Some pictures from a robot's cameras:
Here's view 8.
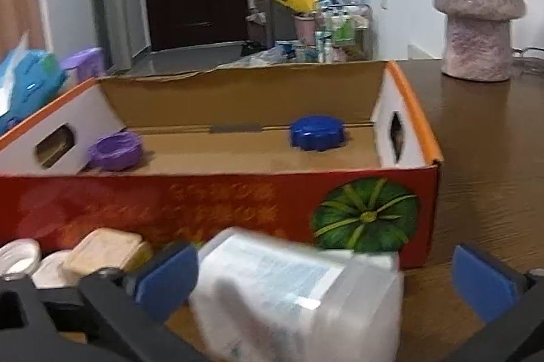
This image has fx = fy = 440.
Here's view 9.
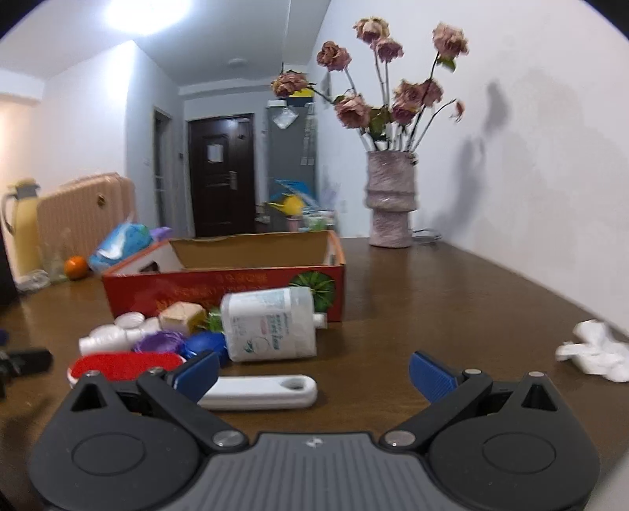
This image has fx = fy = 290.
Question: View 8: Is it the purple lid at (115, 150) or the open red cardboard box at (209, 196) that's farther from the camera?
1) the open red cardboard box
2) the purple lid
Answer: 2

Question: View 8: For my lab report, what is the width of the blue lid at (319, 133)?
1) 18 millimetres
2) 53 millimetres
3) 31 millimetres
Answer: 2

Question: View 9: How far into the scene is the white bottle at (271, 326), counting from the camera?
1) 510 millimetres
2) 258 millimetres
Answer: 2

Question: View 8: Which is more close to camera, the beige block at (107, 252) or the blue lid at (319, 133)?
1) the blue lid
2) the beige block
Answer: 2

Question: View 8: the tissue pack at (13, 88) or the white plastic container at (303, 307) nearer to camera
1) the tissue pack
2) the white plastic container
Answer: 2

